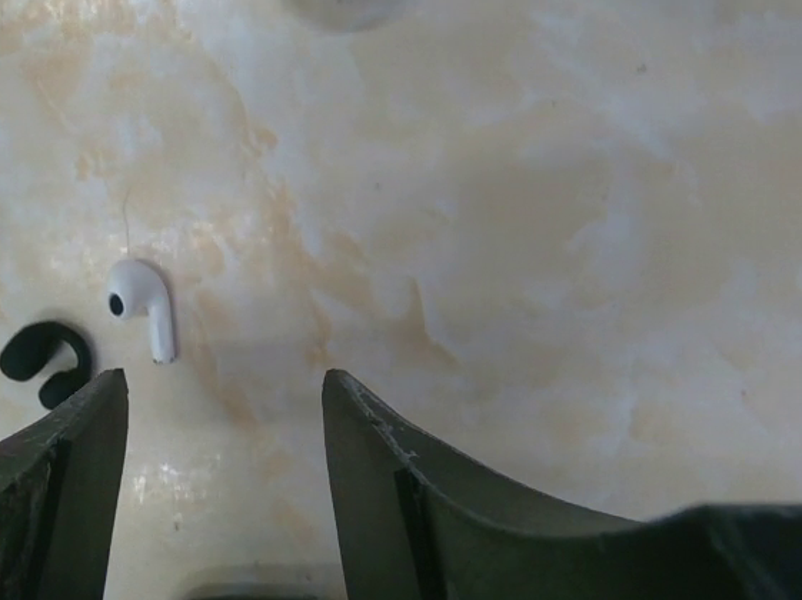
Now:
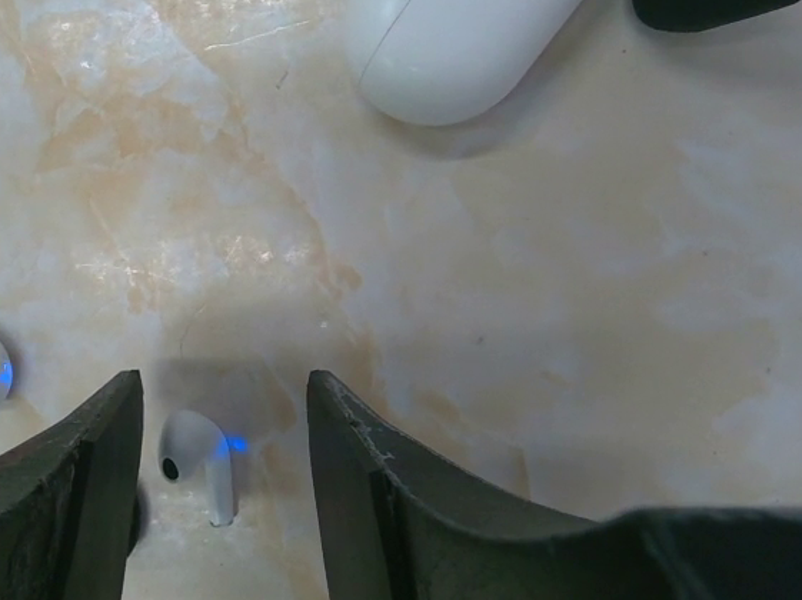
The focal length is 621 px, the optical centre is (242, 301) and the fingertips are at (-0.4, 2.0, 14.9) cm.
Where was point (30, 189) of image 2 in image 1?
out of view
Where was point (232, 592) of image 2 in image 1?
[175, 422]
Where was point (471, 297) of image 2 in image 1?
[368, 150]
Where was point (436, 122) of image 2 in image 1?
out of view
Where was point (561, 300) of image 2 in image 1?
[441, 148]
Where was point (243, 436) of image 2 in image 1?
[180, 282]
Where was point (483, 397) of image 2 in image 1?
[382, 236]
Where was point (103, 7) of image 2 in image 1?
out of view
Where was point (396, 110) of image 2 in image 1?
out of view
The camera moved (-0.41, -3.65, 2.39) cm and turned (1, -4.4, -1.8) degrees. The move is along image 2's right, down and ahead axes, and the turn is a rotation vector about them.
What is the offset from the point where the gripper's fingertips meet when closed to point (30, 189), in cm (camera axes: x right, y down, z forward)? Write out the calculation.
In image 1: out of view, so can't triangulate
Depth by eye ≈ 16.4 cm
Right of the camera = (x − centre x) × depth / focal length = (30 − 242) × 16.4 / 621 = -5.6 cm
Down from the camera = (y − centre y) × depth / focal length = (189 − 301) × 16.4 / 621 = -3.0 cm
From the fingertips = (right, down, depth) − fingertips = (-5.6, -3.0, 16.4) − (-0.4, 2.0, 14.9) = (-5.2, -5.0, 1.5) cm
Between the fingers? no
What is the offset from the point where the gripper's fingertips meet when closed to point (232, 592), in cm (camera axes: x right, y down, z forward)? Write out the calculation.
In image 1: (175, 422)
Lens distortion: small
With the camera's turn undone = (175, 422) rotated by (-1, 4.4, 1.8) degrees = (219, 431)
Shift in y = 431 − 592 = -161 px
Pixels from centre = 431 − 301 = 130 px
Depth = (focal length × move down − pixels from centre × move ahead) / shift = (621 × (-3.65) − 130 × 2.39) / (-161) = (-2266.65 − 310.7) / (-161) = -2577.35 / (-161) = 16.0 cm
Right of the camera = (x − centre x) × depth / focal length = (232 − 242) × 16.0 / 621 = -0.3 cm
Down from the camera = (y − centre y) × depth / focal length = (592 − 301) × 16.0 / 621 = 7.5 cm
From the fingertips = (right, down, depth) − fingertips = (-0.3, 7.5, 16.0) − (-0.4, 2.0, 14.9) = (0.1, 5.5, 1.1) cm
Between the fingers? no
